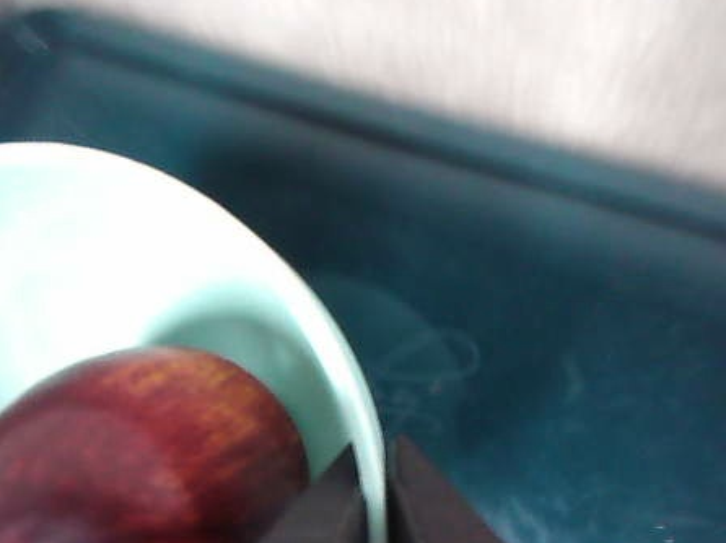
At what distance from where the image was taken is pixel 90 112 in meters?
0.222

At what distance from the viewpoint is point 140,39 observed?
22.0 cm

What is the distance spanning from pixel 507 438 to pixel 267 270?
10.7cm

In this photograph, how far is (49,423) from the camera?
0.112 metres

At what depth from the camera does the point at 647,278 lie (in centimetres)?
18.6

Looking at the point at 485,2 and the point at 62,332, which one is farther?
the point at 485,2

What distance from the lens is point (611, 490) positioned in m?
0.180

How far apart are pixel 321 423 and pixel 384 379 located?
6.3 cm

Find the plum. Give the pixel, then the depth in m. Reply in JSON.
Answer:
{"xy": [111, 504], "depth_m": 0.104}

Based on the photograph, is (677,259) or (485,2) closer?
(677,259)

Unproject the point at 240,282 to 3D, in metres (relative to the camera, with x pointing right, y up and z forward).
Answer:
(-0.023, -0.002, 0.139)

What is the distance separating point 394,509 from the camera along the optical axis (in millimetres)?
102

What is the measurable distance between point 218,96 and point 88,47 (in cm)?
4.5

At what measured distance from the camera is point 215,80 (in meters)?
0.216

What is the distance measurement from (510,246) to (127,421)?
0.115 m

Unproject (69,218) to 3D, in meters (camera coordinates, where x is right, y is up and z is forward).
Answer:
(-0.053, 0.010, 0.134)

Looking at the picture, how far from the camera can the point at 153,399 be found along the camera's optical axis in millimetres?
117

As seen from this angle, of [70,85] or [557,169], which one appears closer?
[557,169]
